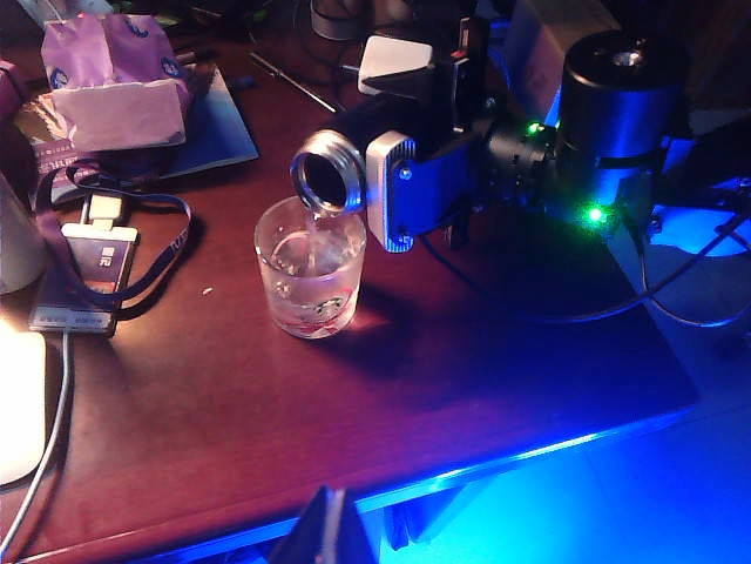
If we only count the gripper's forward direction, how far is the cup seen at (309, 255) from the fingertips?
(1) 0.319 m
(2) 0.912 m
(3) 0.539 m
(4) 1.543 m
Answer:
(1)
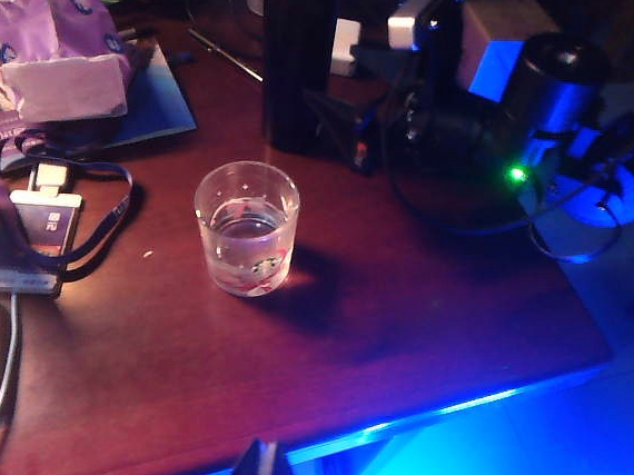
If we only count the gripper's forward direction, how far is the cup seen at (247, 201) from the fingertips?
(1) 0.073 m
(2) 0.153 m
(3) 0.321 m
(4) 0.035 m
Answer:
(3)
